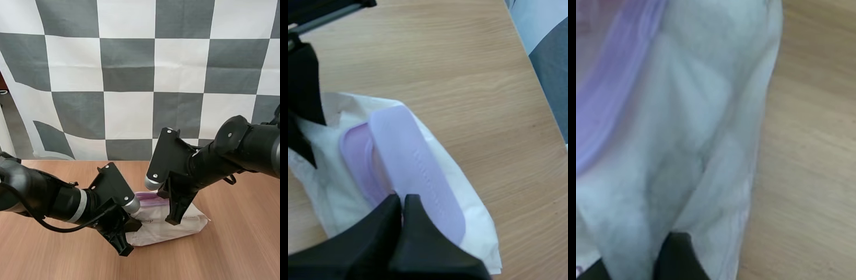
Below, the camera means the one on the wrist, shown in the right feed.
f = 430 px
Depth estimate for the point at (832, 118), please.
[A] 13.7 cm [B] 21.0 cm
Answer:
[B] 21.0 cm
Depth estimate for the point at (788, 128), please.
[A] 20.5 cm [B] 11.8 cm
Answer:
[A] 20.5 cm
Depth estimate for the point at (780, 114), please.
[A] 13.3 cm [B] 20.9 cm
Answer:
[B] 20.9 cm
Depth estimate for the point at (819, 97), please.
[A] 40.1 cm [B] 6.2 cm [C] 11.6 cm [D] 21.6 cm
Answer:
[D] 21.6 cm
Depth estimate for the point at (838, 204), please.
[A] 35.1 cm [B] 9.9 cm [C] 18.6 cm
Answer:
[C] 18.6 cm
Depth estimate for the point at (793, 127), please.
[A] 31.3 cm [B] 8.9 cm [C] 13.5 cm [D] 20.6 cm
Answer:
[D] 20.6 cm
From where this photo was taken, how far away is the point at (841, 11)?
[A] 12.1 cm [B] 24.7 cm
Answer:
[B] 24.7 cm
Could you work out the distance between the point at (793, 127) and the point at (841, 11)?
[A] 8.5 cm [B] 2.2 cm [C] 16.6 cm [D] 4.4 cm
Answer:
[A] 8.5 cm
